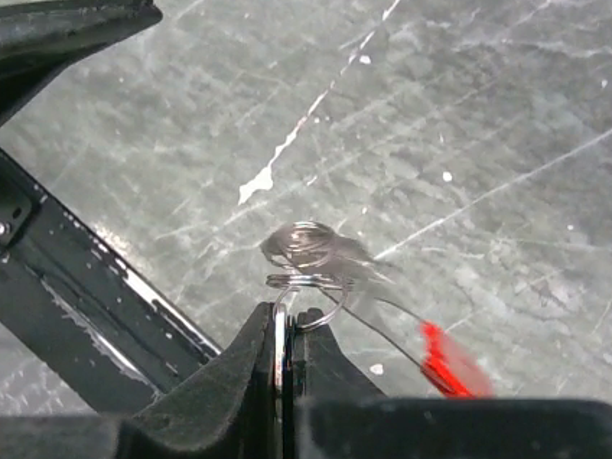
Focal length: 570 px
Could you estimate how far the surface at (5, 95) is from the camera in mm?
137mm.

What's the z-distance of the surface at (113, 403) from the camera in mm?
Roughly 483mm from the viewpoint.

How far from the camera would you say the surface at (74, 158) is in mm?
498mm from the camera.

Estimate, in the real 3D scene, the distance from the surface at (149, 152) to the surface at (107, 104). (Unit: mm)
Close to 57mm.

Nearer to camera: the surface at (153, 241), or the surface at (569, 279)?
It's the surface at (569, 279).

Estimate depth: the surface at (107, 104). (Unit: mm)
About 492mm.

